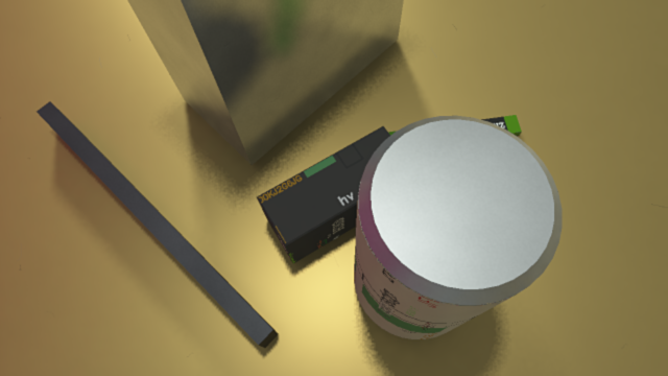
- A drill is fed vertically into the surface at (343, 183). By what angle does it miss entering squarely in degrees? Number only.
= 0
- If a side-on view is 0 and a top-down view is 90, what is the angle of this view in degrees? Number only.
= 67
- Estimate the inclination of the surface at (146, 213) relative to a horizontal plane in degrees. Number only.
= 0
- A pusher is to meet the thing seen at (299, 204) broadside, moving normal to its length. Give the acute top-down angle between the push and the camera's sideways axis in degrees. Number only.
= 62
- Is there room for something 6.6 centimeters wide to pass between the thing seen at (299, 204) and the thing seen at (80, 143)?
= No
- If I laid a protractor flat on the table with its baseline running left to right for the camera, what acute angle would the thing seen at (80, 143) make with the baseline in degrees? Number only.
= 43
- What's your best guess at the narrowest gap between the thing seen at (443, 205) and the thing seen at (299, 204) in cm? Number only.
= 0.9
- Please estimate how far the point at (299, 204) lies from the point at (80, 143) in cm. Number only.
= 13.9
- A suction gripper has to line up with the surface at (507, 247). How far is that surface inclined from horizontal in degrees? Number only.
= 0
